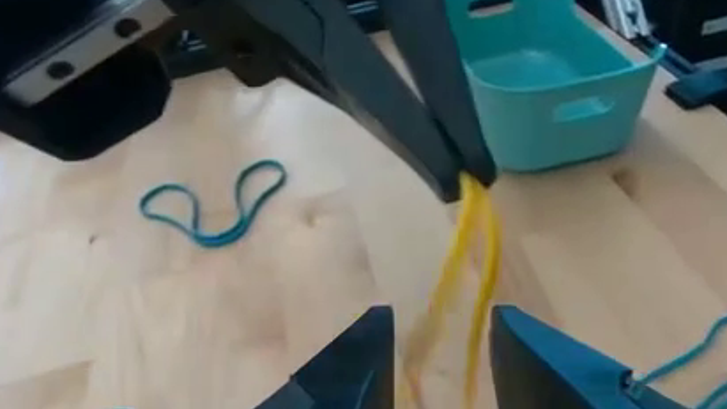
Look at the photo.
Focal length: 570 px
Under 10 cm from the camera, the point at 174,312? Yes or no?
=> No.
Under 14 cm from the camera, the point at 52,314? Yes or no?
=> No.
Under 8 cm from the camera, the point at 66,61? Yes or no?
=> No.
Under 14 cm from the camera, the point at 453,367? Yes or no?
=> No.
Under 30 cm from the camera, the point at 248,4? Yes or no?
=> Yes.
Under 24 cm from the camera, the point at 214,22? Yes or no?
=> Yes.
